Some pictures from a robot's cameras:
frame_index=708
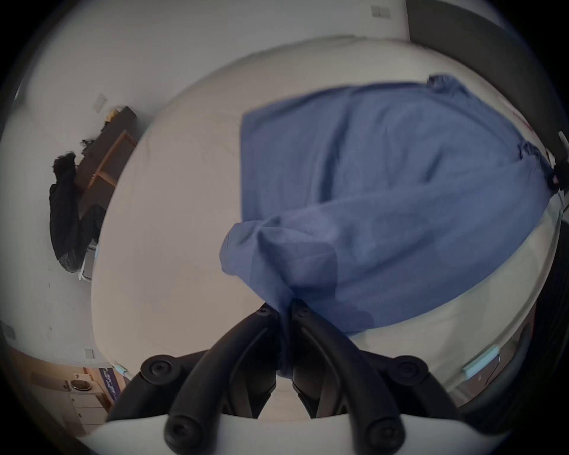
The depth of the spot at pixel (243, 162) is 23 centimetres.
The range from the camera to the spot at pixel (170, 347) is 16 centimetres.
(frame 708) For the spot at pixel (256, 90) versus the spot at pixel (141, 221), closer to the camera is the spot at pixel (141, 221).
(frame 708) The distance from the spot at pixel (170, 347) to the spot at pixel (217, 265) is 15 centimetres.
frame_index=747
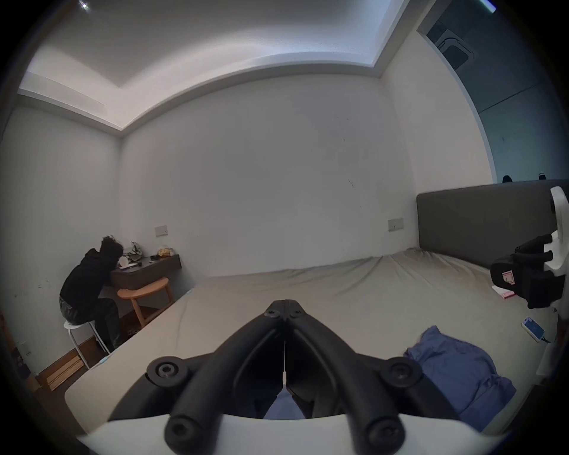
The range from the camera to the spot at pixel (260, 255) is 135 centimetres.
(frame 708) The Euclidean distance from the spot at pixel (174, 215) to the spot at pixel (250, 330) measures 25 centimetres.
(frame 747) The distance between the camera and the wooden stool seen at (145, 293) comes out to 80 centimetres.
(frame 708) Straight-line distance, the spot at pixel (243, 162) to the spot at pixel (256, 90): 29 centimetres.
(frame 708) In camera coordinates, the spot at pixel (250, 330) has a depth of 7 centimetres.
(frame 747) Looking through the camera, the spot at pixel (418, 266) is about 91 centimetres away.
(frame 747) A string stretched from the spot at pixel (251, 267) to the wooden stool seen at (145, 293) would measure 86 centimetres.
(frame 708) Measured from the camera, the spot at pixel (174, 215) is 24 centimetres away.
